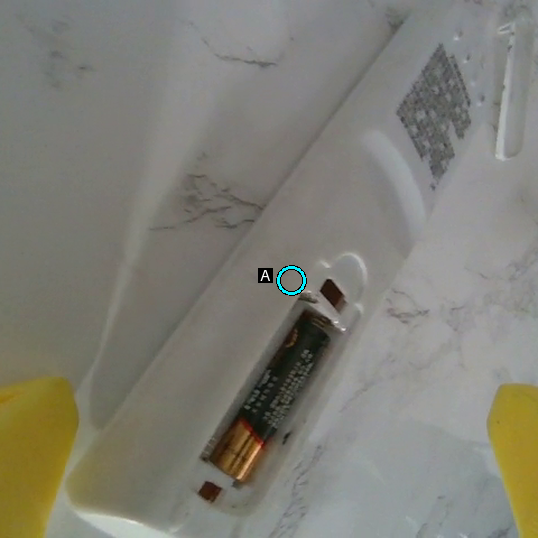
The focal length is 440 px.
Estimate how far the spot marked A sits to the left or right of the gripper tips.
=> 2 millimetres to the right
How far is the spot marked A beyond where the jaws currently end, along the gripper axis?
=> 23 millimetres
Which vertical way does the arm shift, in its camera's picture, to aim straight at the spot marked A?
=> Up
